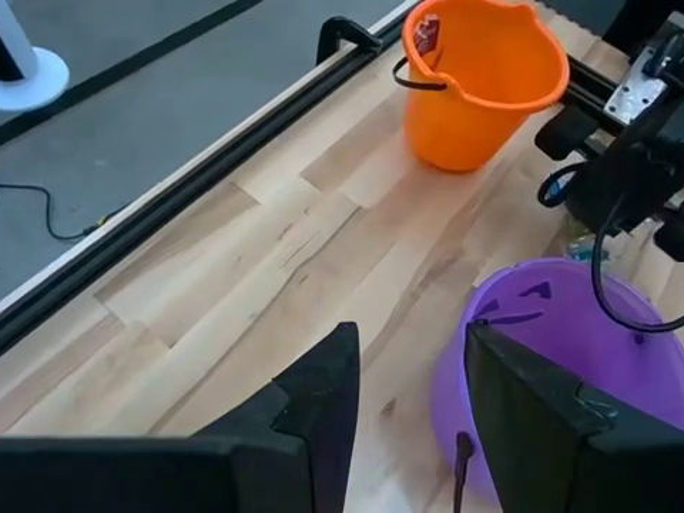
To reach the purple bucket near [533, 299] from the image centre, should the gripper move away from or towards the image's right edge?
Answer:
towards
Which way should the purple bucket near [533, 299] slide to reach the farther side edge of the photo, left or right?
Answer:
left
